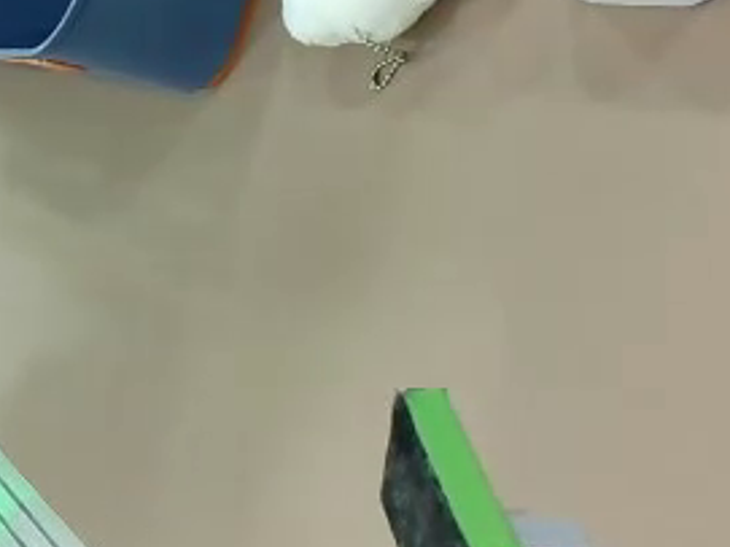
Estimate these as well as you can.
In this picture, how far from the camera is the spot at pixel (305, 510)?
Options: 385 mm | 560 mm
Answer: 385 mm
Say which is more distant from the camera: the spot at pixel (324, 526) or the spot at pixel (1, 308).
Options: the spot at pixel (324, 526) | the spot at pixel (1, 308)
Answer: the spot at pixel (1, 308)
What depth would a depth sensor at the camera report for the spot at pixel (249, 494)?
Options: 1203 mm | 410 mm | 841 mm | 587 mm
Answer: 410 mm
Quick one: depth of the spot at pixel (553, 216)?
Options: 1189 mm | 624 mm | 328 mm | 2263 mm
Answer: 328 mm
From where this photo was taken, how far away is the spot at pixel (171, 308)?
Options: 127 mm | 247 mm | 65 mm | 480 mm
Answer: 480 mm
